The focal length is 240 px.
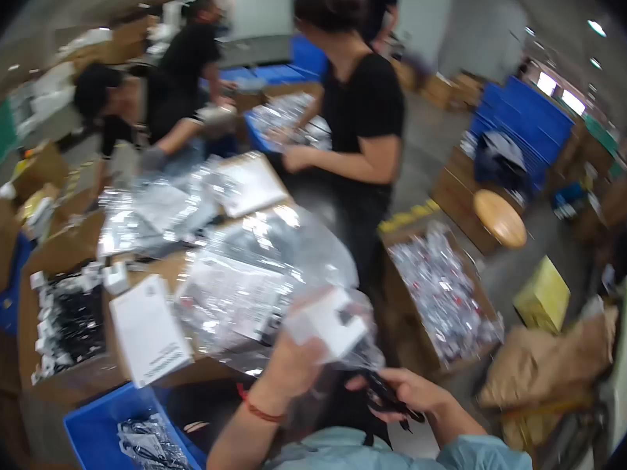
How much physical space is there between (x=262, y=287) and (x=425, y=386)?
1.074 feet

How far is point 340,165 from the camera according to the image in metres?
0.570

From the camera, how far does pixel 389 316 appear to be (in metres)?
0.763

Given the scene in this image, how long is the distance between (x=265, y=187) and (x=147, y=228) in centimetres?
33.6

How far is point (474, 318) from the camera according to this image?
2.216 ft

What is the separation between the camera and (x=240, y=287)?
1.446ft

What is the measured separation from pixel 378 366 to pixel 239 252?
1.226ft

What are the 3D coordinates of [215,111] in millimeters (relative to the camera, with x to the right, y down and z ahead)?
(-527, -676, 1109)

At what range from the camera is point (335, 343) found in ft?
0.645

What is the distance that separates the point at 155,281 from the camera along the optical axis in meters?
0.422

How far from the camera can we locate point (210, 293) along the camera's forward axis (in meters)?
0.434

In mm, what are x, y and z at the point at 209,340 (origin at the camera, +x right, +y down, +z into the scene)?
(-188, 192, 379)

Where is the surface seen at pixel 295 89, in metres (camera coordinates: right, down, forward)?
(-0.109, -0.930, 1.337)

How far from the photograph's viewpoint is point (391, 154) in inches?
21.39

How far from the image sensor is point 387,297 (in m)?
0.775
